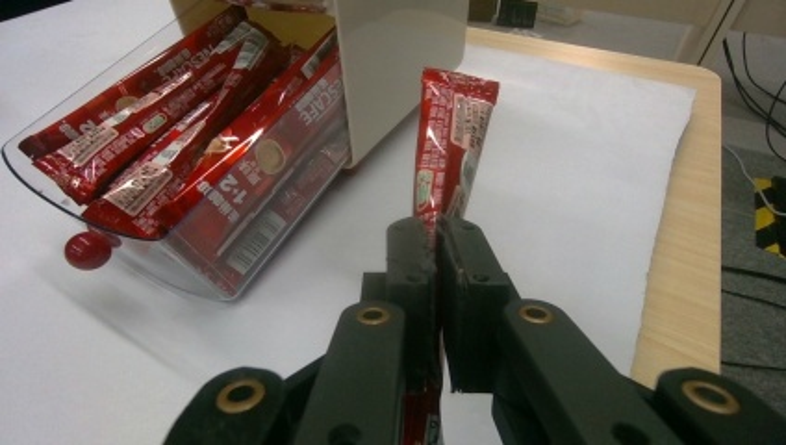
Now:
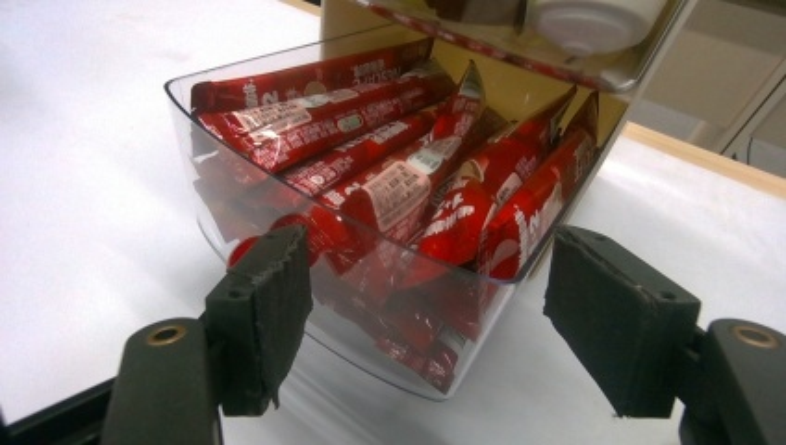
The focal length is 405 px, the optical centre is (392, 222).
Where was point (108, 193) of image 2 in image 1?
hidden
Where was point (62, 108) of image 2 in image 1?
[31, 114]
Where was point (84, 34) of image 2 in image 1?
[44, 56]
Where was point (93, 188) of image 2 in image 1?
hidden
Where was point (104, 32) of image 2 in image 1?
[60, 51]
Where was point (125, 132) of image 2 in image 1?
hidden
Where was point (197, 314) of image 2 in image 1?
hidden
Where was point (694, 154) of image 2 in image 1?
[578, 55]
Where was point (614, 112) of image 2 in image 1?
[343, 26]
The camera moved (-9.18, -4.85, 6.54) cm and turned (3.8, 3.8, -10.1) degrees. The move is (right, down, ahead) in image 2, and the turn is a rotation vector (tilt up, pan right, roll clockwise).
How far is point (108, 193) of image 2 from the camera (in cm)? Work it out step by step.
Same point in image 1: hidden, so can't triangulate
Depth ≈ 20.3 cm
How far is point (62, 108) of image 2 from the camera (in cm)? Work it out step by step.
Same point in image 1: (31, 114)
Lens distortion: small
Without the rotation = (31, 114) rotated by (-3.8, -3.8, 10.1) degrees = (12, 70)
Disparity in x = 12 - 62 = -50 px
Pixels from centre = 12 - 392 = -380 px
Depth = (focal length * move right - pixels from centre * move ahead) / disparity = (405 * (-9.18) - (-380) * 6.54) / (-50) = (-3717.9 - (-2485.2)) / (-50) = -1232.7 / (-50) = 24.7 cm
